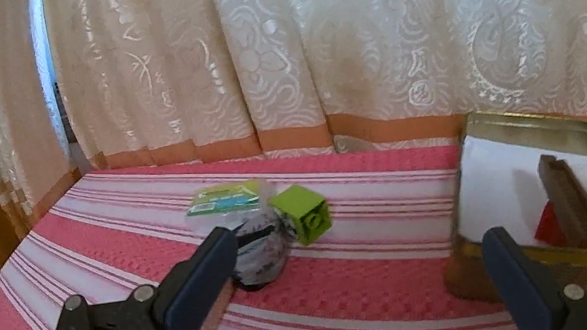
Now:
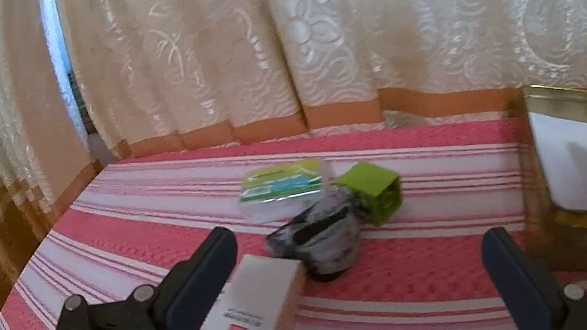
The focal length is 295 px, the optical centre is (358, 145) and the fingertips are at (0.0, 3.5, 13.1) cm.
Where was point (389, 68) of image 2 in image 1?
[338, 94]
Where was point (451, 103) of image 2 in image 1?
[396, 130]
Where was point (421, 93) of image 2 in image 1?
[368, 120]
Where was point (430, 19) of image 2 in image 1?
[373, 47]
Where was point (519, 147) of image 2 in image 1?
[457, 174]
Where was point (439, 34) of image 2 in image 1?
[382, 62]
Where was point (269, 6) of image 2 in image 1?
[224, 36]
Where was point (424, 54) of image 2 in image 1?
[368, 82]
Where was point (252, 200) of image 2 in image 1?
[198, 215]
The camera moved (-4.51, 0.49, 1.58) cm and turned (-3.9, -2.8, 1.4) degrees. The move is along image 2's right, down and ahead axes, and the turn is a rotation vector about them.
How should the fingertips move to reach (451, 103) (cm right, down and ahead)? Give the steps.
In image 1: (396, 130)
Lens distortion: too large to triangulate
Depth: about 32.6 cm
Right of the camera: about 10.7 cm
Down from the camera: about -4.8 cm
Offset = (right, down, depth) - fingertips = (10.7, -4.8, 32.6) - (0.0, 3.5, 13.1) = (10.7, -8.3, 19.5) cm
Is that point where the fingertips would close? no
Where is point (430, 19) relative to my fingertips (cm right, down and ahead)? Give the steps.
In image 1: (373, 47)
Lens distortion: too large to triangulate
Depth: about 27.5 cm
Right of the camera: about 7.3 cm
Down from the camera: about -12.9 cm
Offset = (right, down, depth) - fingertips = (7.3, -12.9, 27.5) - (0.0, 3.5, 13.1) = (7.3, -16.4, 14.4) cm
Is that point where the fingertips would close? no
